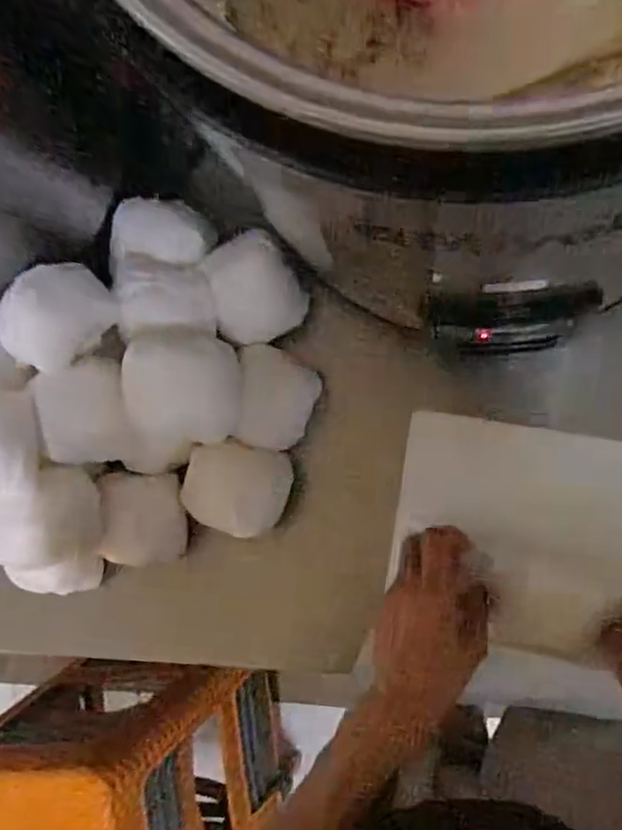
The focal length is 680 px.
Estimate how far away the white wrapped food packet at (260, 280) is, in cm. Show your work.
Opposite edges: (223, 243), (278, 339)
True size: about 8.7 cm
Size in pixels = sqrt((278 - 223)^2 + (339 - 243)^2) = 111 px
Distance = focal length * true size / size in pixels = 680 * 8.7 / 111 = 53.3 cm
